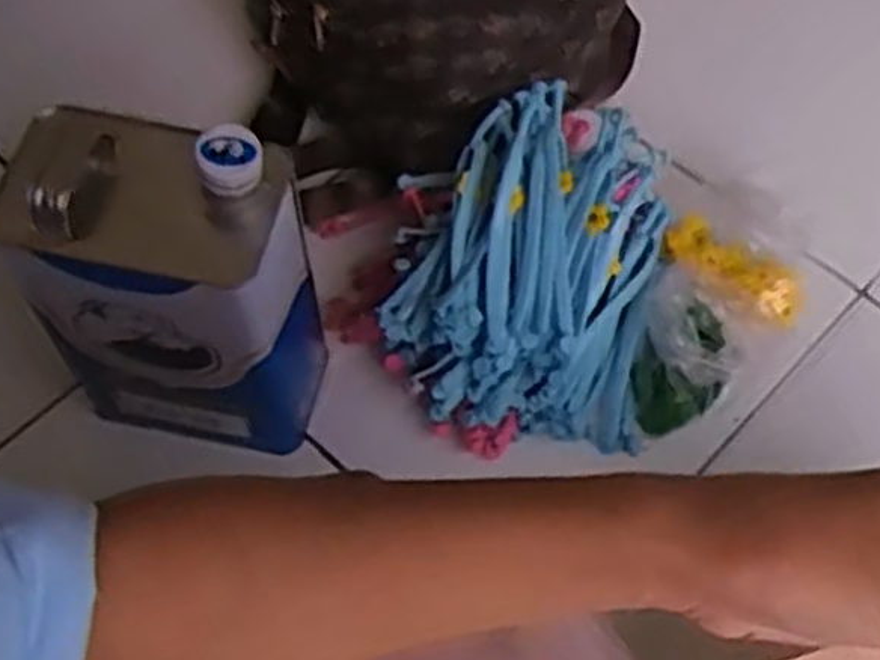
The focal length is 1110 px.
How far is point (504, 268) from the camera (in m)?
0.77
